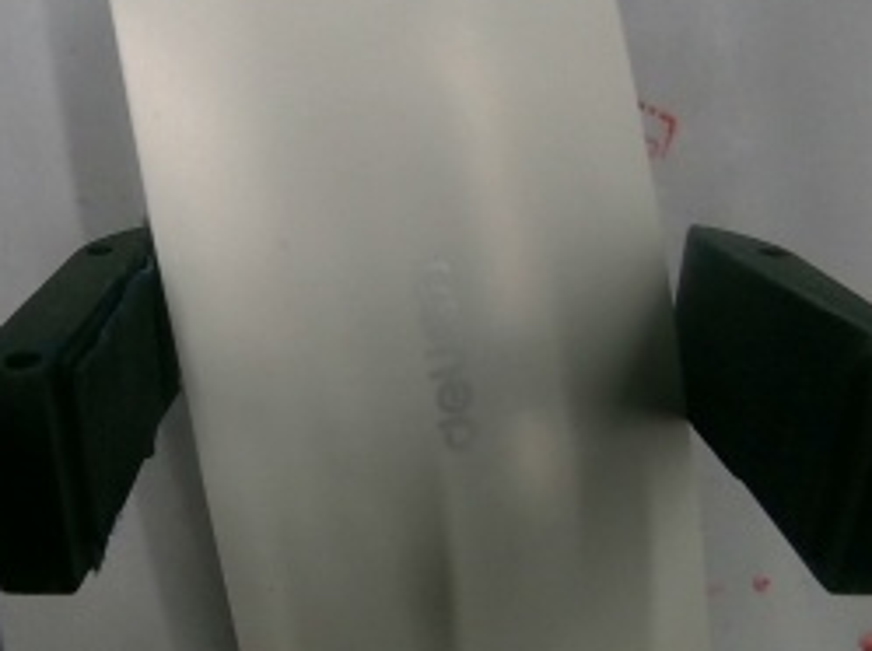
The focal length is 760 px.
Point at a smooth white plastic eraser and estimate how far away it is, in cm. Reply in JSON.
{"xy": [397, 180], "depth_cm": 9.9}
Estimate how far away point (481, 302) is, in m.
0.102
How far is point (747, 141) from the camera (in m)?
0.127
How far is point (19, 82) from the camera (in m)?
0.108
